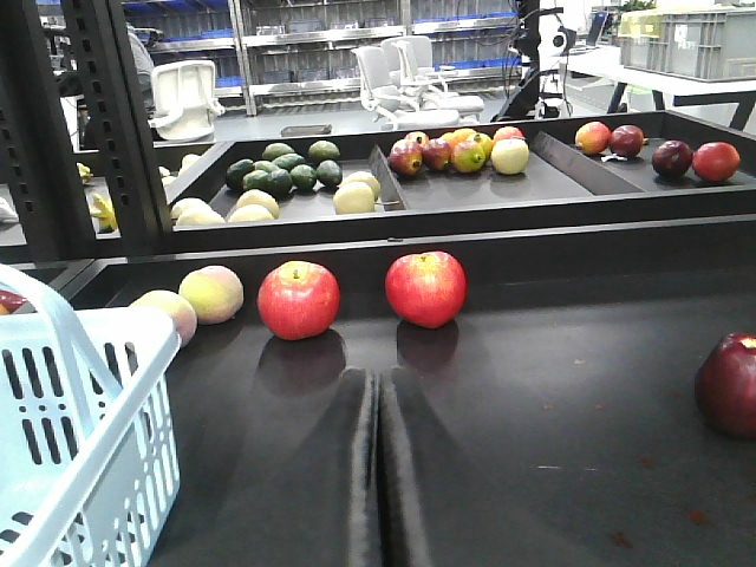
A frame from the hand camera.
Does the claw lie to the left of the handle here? No.
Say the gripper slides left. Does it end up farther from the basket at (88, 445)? No.
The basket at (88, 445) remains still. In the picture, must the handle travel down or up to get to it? Down.
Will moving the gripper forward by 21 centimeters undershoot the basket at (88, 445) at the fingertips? No.
